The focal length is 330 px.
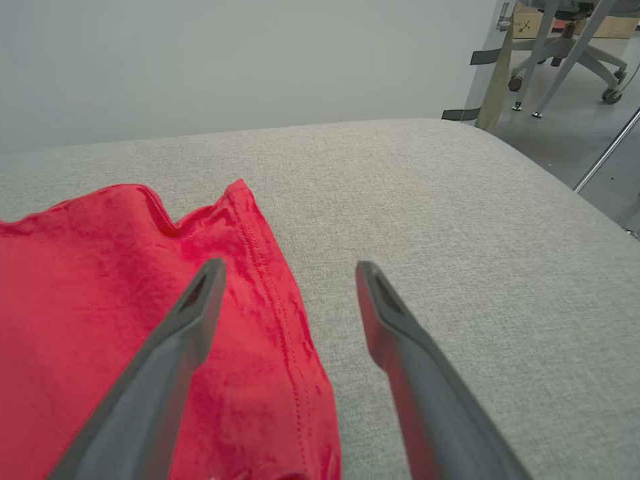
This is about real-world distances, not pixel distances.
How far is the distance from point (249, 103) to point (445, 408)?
0.561 metres

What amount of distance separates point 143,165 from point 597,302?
14.06 inches

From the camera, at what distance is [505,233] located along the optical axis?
24.8 centimetres

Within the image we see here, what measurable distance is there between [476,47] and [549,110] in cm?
126.7

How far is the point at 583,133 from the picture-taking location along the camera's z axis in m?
1.365

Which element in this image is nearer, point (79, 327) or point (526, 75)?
point (79, 327)

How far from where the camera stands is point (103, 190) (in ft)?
0.644

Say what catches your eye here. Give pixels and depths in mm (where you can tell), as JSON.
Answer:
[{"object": "office chair", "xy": [568, 43]}, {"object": "pale wall", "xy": [153, 60], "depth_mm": 472}]

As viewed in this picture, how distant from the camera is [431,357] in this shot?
7.5cm

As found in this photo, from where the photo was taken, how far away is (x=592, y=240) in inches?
10.06

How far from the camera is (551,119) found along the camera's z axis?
145.9cm

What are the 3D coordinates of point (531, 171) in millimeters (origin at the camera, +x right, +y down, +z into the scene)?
(203, -67, 340)

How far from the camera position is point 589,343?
185 mm

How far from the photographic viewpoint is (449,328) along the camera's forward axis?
18.4 centimetres

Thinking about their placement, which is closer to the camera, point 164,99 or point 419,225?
point 419,225

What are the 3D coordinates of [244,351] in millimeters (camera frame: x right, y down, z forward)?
(-36, 53, 152)

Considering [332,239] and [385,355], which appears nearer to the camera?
[385,355]

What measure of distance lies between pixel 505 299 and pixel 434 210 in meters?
0.084
